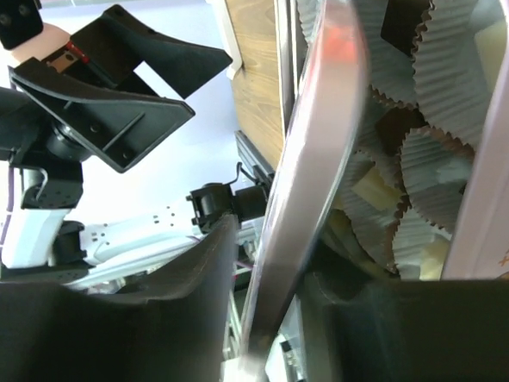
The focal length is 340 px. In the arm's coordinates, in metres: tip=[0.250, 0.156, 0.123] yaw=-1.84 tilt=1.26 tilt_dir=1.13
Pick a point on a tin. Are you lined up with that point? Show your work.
Tin: pixel (508, 140)
Where the gripper would land if it went straight down: (469, 167)
Gap right in the image: about 0.048 m
Gap up in the image: about 0.062 m
Image right, in the arm's axes = (cos(yaw), sin(yaw)) = (cos(-1.84), sin(-1.84)) = (-0.266, -0.964)
Image up, in the arm's axes = (-sin(yaw), cos(yaw)) = (0.964, -0.266)
Move = gap right * image right + gap up * image up = 0.048 * (-0.266, -0.964) + 0.062 * (0.964, -0.266) = (0.047, -0.063) m
Goal = tip + move = (0.250, 0.156) + (0.047, -0.063) = (0.297, 0.093) m
Length of the move = sqrt(0.047^2 + (-0.063)^2) = 0.079 m
Lined up (within 0.02 m)? 0.079 >= 0.02, so no
